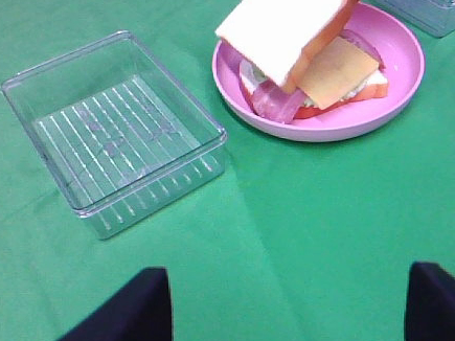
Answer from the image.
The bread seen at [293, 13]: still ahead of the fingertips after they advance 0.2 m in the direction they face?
Yes.
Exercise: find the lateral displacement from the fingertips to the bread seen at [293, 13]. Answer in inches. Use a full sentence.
Relative to the jaws, the side-to-side position of the bread seen at [293, 13] is 0.5 in right.
